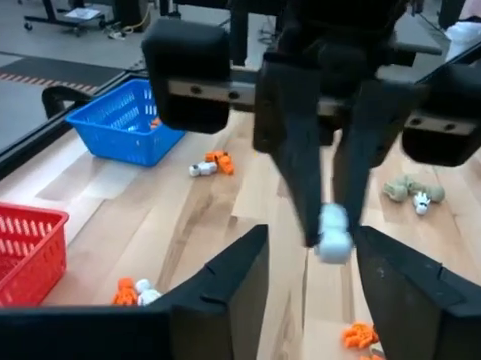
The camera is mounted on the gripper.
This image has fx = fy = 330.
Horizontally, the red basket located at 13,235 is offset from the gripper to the left.
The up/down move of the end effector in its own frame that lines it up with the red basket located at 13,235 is 8.1 cm down.
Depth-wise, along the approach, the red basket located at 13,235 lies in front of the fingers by 14.6 cm.
